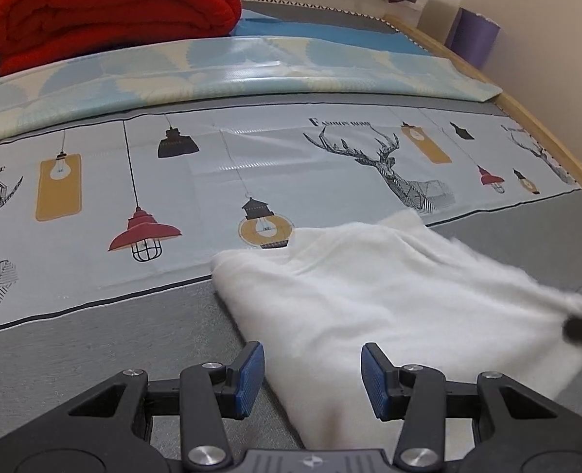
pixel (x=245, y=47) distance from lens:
732 millimetres.
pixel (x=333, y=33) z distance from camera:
995 millimetres.
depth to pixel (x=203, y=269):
352 millimetres.
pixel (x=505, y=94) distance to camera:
963 millimetres.
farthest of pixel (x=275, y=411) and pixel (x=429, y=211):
Pixel (x=429, y=211).
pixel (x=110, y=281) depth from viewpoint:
317 millimetres.
